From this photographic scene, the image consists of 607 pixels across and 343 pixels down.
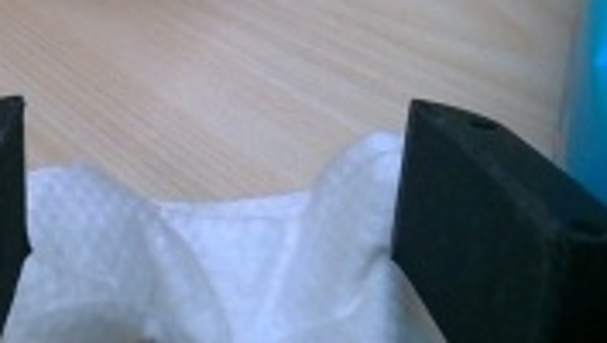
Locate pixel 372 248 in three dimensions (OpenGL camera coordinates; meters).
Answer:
(0.012, -0.014, -0.148)

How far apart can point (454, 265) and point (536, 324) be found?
0.02 meters

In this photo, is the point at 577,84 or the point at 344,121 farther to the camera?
the point at 344,121

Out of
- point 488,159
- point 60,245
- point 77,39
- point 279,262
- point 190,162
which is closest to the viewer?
point 488,159

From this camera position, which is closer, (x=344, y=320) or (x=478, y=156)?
(x=478, y=156)

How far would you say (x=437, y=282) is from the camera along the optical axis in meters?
0.10

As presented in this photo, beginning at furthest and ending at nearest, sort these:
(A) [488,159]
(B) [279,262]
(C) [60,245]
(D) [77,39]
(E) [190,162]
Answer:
(D) [77,39], (E) [190,162], (B) [279,262], (C) [60,245], (A) [488,159]

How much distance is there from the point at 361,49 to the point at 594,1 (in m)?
0.07

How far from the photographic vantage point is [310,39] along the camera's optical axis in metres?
0.21

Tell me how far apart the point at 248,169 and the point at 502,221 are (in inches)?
4.24

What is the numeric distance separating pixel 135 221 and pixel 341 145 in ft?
0.20

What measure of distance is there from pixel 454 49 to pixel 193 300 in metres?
0.10

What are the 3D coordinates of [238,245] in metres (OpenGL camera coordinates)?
(-0.015, -0.016, -0.165)

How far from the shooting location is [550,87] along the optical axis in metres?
0.20

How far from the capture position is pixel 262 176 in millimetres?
187

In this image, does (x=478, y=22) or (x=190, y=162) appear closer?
(x=190, y=162)

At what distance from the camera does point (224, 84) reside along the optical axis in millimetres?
202

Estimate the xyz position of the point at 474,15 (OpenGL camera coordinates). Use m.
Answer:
(0.046, 0.044, -0.217)

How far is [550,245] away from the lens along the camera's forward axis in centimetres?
7.7

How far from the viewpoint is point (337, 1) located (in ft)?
0.72

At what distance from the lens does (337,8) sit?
21.9 centimetres

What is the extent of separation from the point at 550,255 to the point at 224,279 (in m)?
0.09

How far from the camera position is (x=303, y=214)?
0.17 meters
